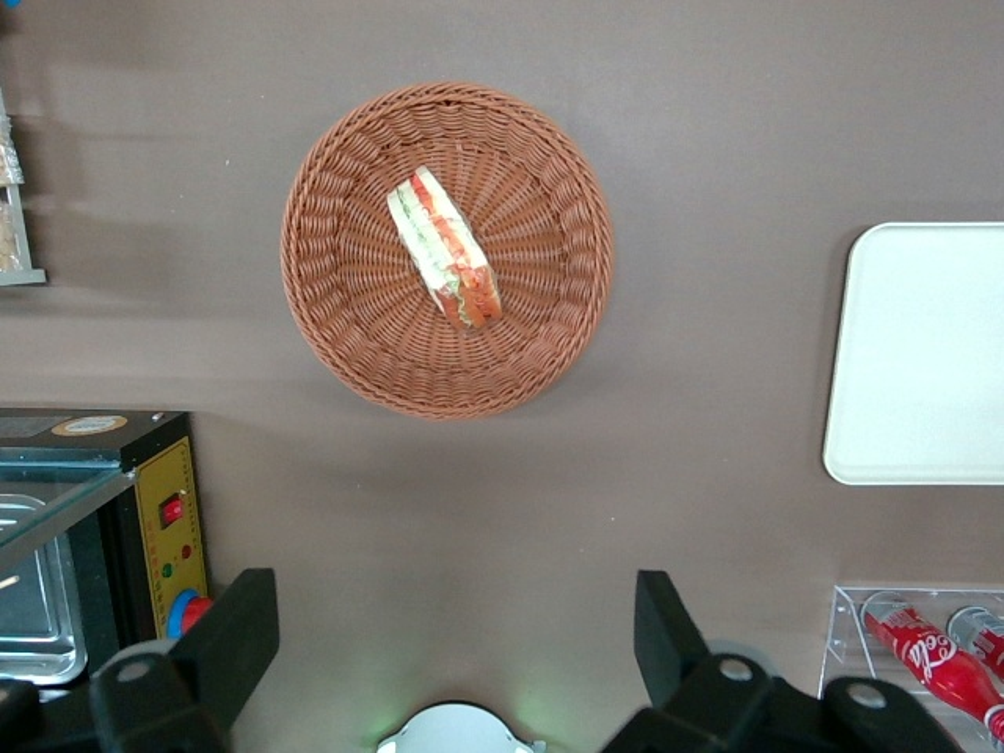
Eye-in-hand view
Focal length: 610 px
Width of the wicker basket greater than 62 cm? Return a boolean.
Answer: false
